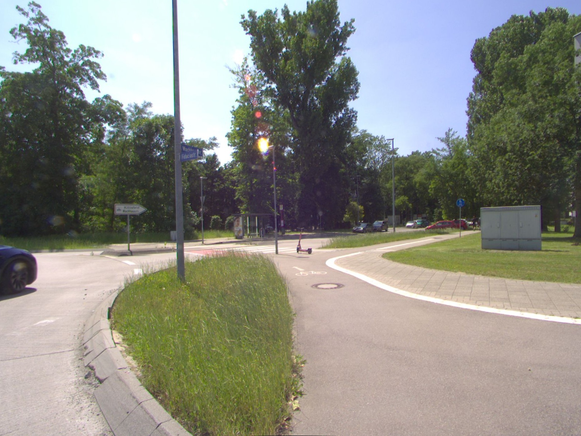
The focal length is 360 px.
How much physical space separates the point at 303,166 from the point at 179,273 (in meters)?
44.0

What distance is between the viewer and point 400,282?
27.3 feet

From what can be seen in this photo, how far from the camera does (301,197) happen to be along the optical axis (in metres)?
51.1

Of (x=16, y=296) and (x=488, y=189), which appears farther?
(x=488, y=189)

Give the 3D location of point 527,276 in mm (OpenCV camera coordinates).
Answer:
(5384, 1276, 8119)

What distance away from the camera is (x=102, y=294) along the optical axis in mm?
7486

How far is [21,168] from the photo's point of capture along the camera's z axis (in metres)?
31.1

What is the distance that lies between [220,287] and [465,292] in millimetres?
5127

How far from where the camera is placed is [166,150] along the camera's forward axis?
37.1 m

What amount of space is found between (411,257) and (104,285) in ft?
32.5

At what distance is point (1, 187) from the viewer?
108 feet

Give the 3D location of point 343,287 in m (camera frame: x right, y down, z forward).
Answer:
(1.17, 1.49, 7.86)

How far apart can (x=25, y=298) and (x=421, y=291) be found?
7906 mm

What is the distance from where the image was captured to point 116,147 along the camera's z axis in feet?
127

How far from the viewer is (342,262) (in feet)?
41.2

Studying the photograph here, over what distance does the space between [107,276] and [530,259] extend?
41.4ft

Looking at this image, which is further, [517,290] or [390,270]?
[390,270]

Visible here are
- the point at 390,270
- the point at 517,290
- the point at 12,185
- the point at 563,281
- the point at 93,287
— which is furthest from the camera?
the point at 12,185

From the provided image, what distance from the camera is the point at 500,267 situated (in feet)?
31.0

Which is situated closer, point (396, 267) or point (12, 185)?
point (396, 267)

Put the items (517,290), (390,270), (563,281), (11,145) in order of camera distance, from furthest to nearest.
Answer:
(11,145), (390,270), (563,281), (517,290)

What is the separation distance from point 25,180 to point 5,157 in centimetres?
262

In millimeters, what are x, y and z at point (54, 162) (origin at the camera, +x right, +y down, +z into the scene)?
(-20650, -4640, 31223)
